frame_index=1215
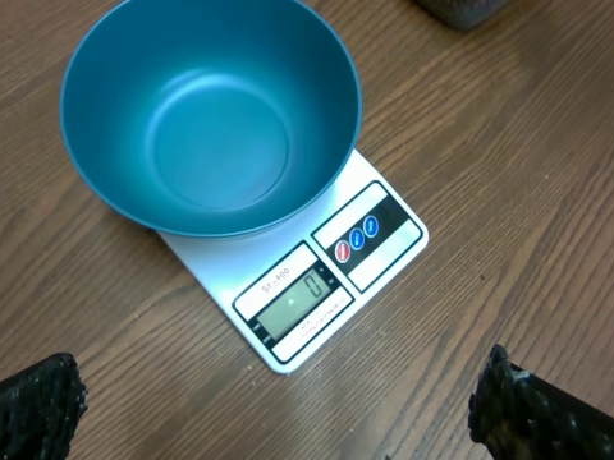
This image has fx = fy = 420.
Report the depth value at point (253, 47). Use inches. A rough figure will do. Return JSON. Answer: {"result_in": 11}
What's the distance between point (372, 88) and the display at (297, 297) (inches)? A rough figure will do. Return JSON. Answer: {"result_in": 8}
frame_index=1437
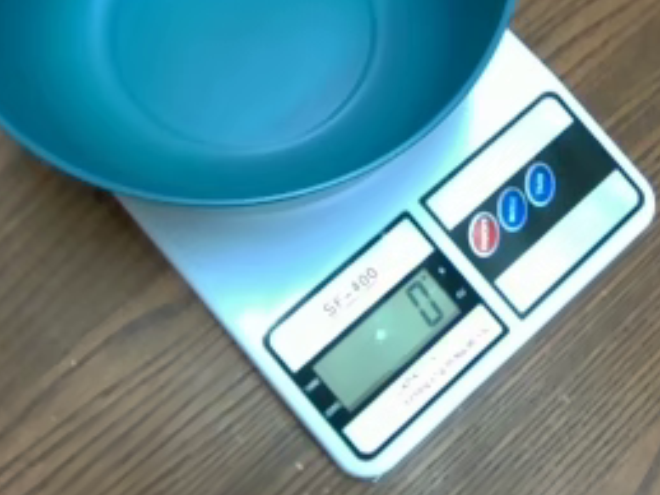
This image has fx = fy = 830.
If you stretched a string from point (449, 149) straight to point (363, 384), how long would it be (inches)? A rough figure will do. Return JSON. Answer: {"result_in": 3}
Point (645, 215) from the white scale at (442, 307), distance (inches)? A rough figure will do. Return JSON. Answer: {"result_in": 3}
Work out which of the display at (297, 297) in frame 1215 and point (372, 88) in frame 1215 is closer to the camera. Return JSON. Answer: {"result": "display at (297, 297) in frame 1215"}
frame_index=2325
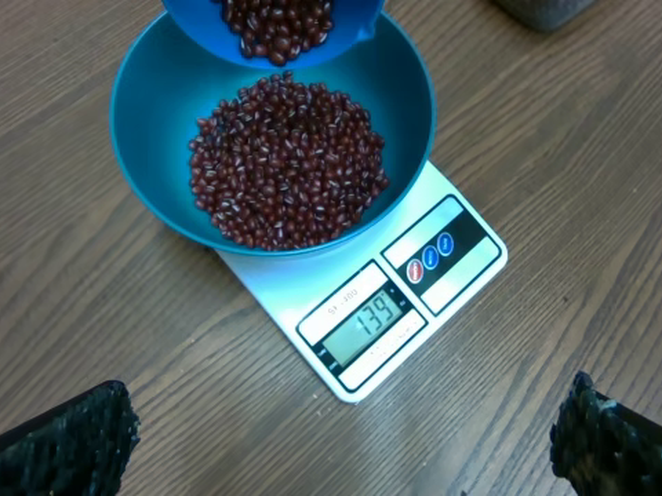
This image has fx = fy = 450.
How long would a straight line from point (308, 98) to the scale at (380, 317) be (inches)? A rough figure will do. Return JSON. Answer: {"result_in": 6}
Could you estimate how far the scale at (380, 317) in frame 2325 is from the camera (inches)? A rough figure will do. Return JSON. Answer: {"result_in": 11}
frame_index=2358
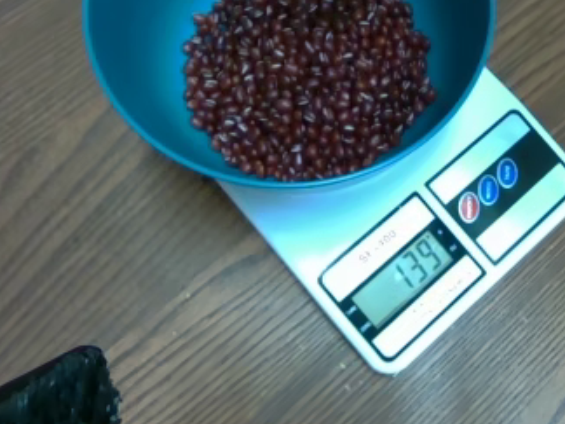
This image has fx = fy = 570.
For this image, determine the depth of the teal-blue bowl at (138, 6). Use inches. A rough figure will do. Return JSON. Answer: {"result_in": 11}
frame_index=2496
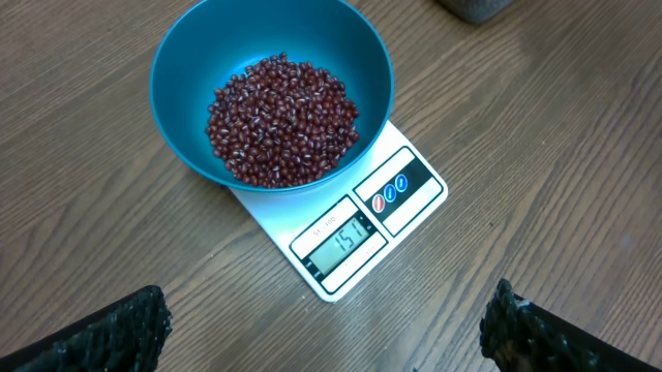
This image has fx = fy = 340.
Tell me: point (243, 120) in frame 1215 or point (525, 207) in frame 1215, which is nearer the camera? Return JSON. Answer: {"result": "point (243, 120) in frame 1215"}
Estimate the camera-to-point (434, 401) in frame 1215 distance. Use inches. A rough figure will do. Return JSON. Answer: {"result_in": 12}
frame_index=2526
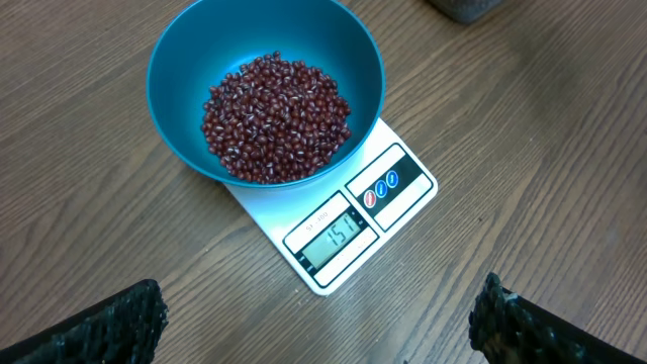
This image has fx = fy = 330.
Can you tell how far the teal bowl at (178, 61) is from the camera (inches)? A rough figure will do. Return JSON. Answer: {"result_in": 10}
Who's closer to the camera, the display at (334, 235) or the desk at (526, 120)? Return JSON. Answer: {"result": "display"}
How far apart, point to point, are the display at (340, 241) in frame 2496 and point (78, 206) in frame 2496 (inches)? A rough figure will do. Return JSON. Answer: {"result_in": 9}
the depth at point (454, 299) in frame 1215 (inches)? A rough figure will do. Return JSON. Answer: {"result_in": 12}
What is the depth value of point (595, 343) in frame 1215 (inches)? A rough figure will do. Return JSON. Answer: {"result_in": 13}
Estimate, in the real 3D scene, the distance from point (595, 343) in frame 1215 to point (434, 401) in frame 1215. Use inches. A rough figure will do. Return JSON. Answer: {"result_in": 5}
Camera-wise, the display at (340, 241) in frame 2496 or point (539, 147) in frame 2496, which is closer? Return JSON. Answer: {"result": "display at (340, 241) in frame 2496"}
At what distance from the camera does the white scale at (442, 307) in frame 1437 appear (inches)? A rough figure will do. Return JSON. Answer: {"result_in": 11}
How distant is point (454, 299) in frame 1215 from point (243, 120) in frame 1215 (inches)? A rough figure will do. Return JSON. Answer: {"result_in": 8}
